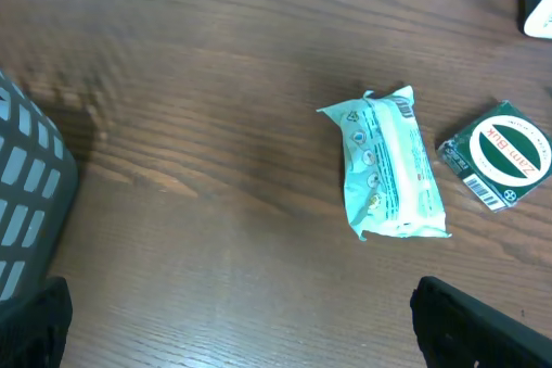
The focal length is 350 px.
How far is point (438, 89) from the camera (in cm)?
30.7
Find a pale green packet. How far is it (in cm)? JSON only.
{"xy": [394, 206], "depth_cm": 24.7}
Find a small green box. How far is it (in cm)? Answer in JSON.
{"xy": [500, 154], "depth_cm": 26.0}
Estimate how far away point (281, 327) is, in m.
0.27
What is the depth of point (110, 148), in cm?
32.0
